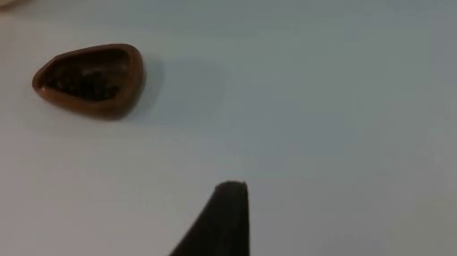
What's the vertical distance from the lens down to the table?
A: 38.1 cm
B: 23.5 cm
A
